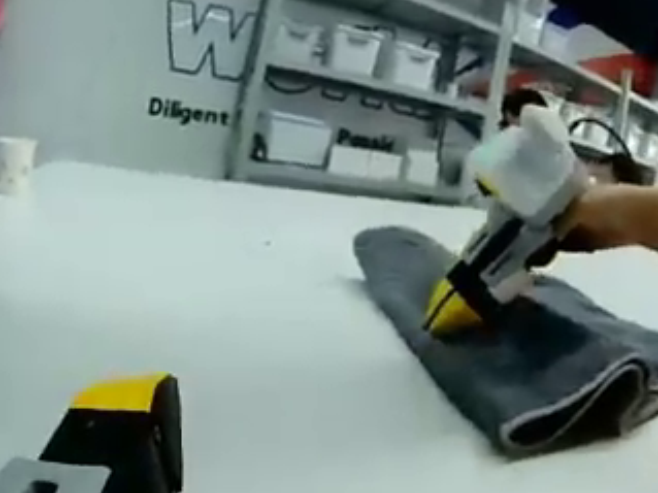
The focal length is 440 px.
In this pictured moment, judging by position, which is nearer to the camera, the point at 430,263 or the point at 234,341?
the point at 234,341

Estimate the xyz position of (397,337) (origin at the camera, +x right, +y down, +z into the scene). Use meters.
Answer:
(0.056, 0.079, 0.370)

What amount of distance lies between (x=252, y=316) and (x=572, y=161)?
28.5cm

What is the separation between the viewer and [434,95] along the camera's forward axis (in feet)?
7.881

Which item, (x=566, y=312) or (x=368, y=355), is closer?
(x=368, y=355)

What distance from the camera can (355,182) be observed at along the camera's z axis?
257.2 centimetres

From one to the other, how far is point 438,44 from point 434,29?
0.684ft

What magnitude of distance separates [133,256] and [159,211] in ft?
0.820

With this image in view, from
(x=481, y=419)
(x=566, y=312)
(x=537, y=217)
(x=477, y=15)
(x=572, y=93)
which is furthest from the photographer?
(x=572, y=93)

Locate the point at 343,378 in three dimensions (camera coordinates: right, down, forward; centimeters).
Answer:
(0.7, 9.2, 29.5)

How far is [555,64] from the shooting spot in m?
2.731

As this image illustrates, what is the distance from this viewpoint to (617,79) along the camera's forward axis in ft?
11.659

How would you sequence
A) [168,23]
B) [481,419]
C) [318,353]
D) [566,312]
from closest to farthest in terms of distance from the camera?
[481,419], [318,353], [566,312], [168,23]

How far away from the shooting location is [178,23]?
7.789 feet

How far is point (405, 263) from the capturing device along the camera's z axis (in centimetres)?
46.4

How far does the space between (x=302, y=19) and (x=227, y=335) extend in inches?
104.99

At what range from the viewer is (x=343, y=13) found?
2.598m

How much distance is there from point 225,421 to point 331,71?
218.6 centimetres

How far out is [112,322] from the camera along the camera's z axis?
30.6 centimetres

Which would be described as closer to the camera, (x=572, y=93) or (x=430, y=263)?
(x=430, y=263)

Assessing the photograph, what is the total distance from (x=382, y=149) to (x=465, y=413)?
291.0 centimetres

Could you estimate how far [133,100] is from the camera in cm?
240.9

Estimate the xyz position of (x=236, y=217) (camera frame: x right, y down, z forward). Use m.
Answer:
(-0.161, -0.046, 0.740)
